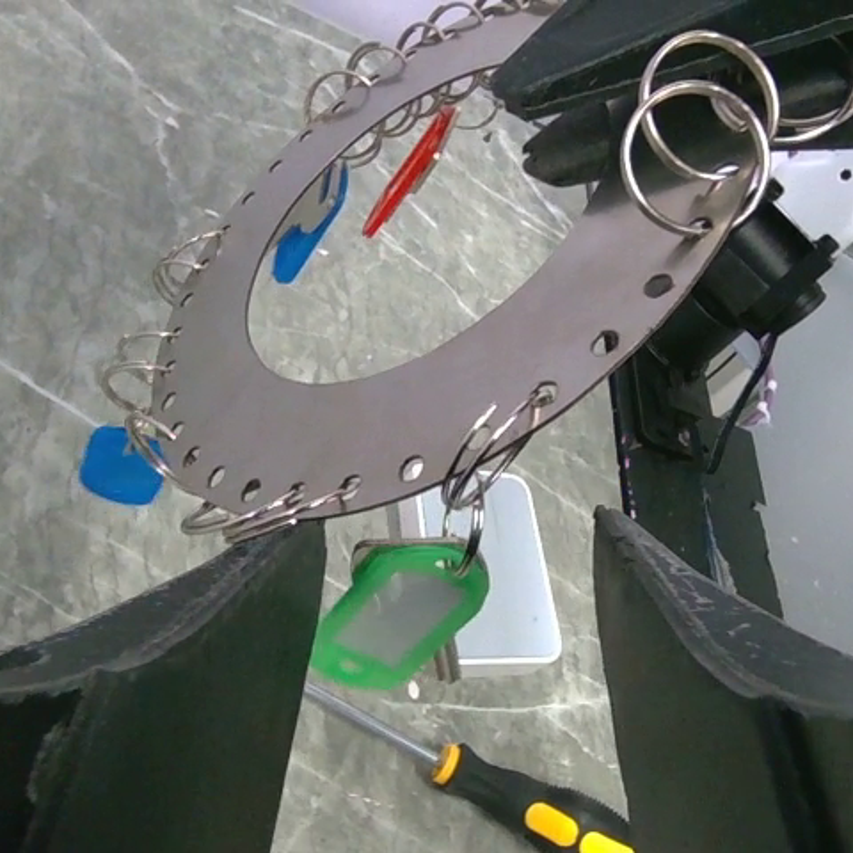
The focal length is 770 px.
- If an editor dragged the two together until they overlapped, respecting occlusion by depth, which of the green-tagged key located at 398,613 or the screwdriver located at 519,814 would stay fully visible?
- The green-tagged key.
- If y counts upward from the bottom of the image, does max(y of the green-tagged key located at 398,613, y of the screwdriver located at 519,814) equal the y of the green-tagged key located at 398,613?
- Yes.
- If the robot collected items in top-down order as shown in the photo, which of the green-tagged key located at 398,613 or the screwdriver located at 519,814 would be collected earlier?
- The green-tagged key.
